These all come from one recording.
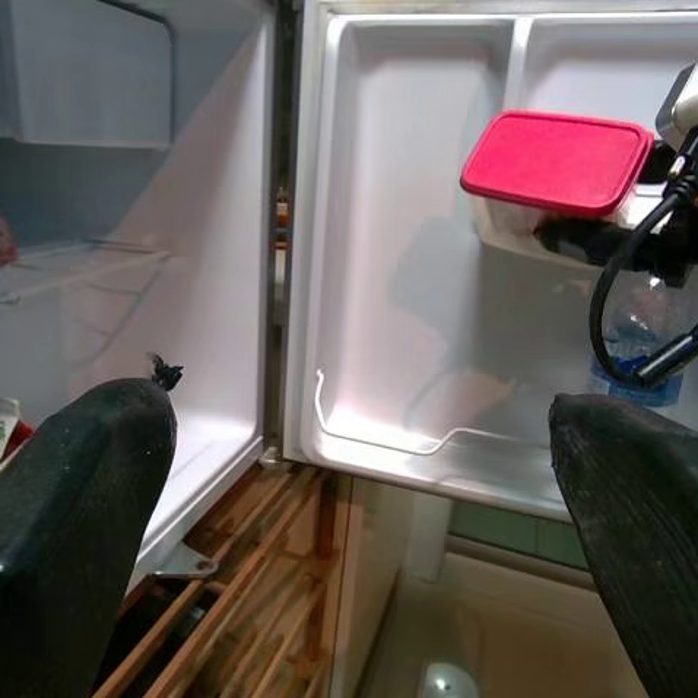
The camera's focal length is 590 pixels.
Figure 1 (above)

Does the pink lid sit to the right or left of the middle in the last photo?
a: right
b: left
a
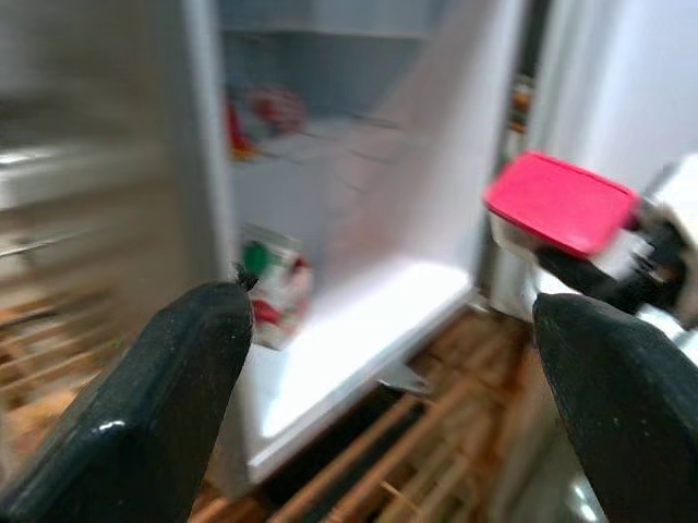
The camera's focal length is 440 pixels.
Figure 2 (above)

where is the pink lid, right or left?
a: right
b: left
a
